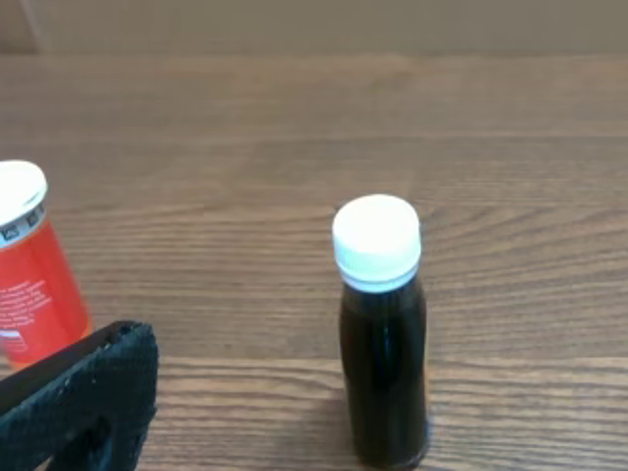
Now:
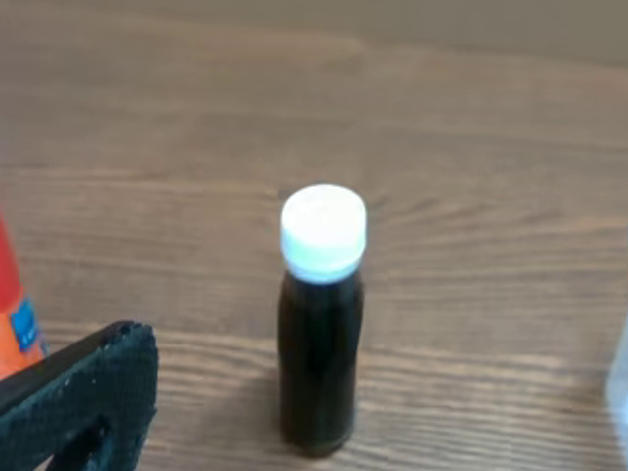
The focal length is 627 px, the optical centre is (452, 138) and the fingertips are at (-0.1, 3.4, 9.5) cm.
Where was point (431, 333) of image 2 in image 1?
[501, 341]
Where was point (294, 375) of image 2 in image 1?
[361, 392]
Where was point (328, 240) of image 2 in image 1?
[382, 247]
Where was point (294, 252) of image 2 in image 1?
[349, 263]
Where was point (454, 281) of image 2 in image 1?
[520, 287]
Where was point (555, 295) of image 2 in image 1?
out of view
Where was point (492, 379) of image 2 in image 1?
[570, 385]
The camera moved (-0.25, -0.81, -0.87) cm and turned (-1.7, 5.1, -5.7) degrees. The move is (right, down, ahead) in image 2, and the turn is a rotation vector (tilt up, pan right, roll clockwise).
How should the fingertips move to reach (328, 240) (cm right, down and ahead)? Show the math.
Same point in image 1: (382, 247)
Lens distortion: small
Without the rotation = (382, 247) rotated by (1.7, -5.1, 5.7) degrees = (316, 219)
Shift in y = 219 - 240 = -21 px
Pixels from centre = 219 - 138 = 81 px
Depth = (focal length * move down - pixels from centre * move ahead) / shift = (627 * (-0.81) - 81 * (-0.87)) / (-21) = (-507.87 - (-70.47)) / (-21) = -437.4 / (-21) = 20.8 cm
Right of the camera = (x - centre x) * depth / focal length = (328 - 452) * 20.8 / 627 = -4.1 cm
Down from the camera = (y - centre y) * depth / focal length = (240 - 138) * 20.8 / 627 = 3.4 cm
Offset = (right, down, depth) - fingertips = (-4.1, 3.4, 20.8) - (-0.1, 3.4, 9.5) = (-4.0, 0.0, 11.3) cm
If I closed now, would that point be between the fingertips? no
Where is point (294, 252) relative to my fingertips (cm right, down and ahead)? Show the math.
Same point in image 1: (349, 263)
Lens distortion: small
Without the rotation = (349, 263) rotated by (1.7, -5.1, 5.7) degrees = (280, 232)
Shift in y = 232 - 252 = -20 px
Pixels from centre = 232 - 138 = 94 px
Depth = (focal length * move down - pixels from centre * move ahead) / shift = (627 * (-0.81) - 94 * (-0.87)) / (-20) = (-507.87 - (-81.78)) / (-20) = -426.09 / (-20) = 21.3 cm
Right of the camera = (x - centre x) * depth / focal length = (294 - 452) * 21.3 / 627 = -5.4 cm
Down from the camera = (y - centre y) * depth / focal length = (252 - 138) * 21.3 / 627 = 3.9 cm
Offset = (right, down, depth) - fingertips = (-5.4, 3.9, 21.3) - (-0.1, 3.4, 9.5) = (-5.3, 0.5, 11.8) cm
If I closed now, would that point be between the fingertips? no
